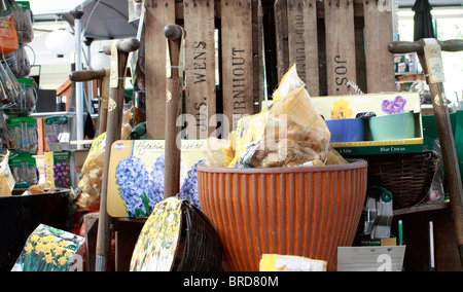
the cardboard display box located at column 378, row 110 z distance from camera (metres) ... 1.88
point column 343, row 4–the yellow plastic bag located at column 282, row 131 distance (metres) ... 0.85
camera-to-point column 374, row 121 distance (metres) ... 1.77
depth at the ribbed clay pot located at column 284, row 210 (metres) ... 1.54
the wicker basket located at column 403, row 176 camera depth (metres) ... 1.80
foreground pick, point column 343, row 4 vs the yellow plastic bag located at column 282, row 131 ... yellow plastic bag located at column 282, row 131
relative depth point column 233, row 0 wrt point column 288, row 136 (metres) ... 0.66
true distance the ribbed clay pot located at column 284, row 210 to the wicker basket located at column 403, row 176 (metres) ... 0.43
